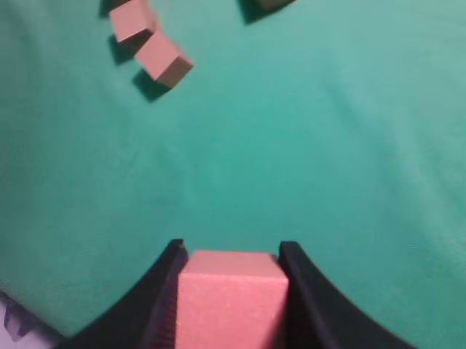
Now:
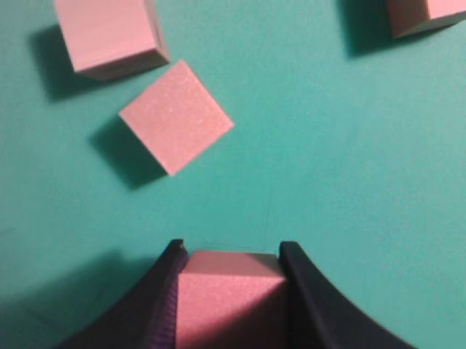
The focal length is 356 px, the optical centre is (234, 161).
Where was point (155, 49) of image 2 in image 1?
[147, 28]
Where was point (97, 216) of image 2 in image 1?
[132, 116]
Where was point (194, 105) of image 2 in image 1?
[162, 48]
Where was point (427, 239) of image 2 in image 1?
[294, 115]
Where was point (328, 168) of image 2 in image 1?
[239, 81]
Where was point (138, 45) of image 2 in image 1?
[140, 25]
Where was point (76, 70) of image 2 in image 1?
[117, 39]
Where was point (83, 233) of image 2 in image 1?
[126, 125]
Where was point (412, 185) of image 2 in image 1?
[283, 85]
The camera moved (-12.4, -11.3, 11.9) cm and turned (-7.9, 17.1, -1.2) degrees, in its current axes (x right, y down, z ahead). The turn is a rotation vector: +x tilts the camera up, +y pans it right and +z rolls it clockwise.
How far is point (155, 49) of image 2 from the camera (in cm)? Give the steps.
Match in image 1: (147, 28)
Lens distortion: small
With the camera's turn undone = (147, 28) rotated by (7.9, -17.1, 1.2) degrees = (14, -58)
Disparity in x = 14 - 155 = -141 px
Pixels from centre = 14 - 234 = -220 px
Depth = (focal length * move right - pixels from centre * move ahead) / disparity = (356 * (-12.4) - (-220) * 11.9) / (-141) = (-4414.4 - (-2618)) / (-141) = -1796.4 / (-141) = 12.7 cm
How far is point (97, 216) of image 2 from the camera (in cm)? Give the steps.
Match in image 1: (132, 116)
Lens distortion: small
With the camera's turn undone = (132, 116) rotated by (7.9, -17.1, 1.2) degrees = (-2, 50)
Disparity in y = 50 - 216 = -166 px
Pixels from centre = 50 - 161 = -111 px
Depth = (focal length * move down - pixels from centre * move ahead) / disparity = (356 * (-11.3) - (-111) * 11.9) / (-166) = (-4022.8 - (-1320.9)) / (-166) = -2701.9 / (-166) = 16.3 cm
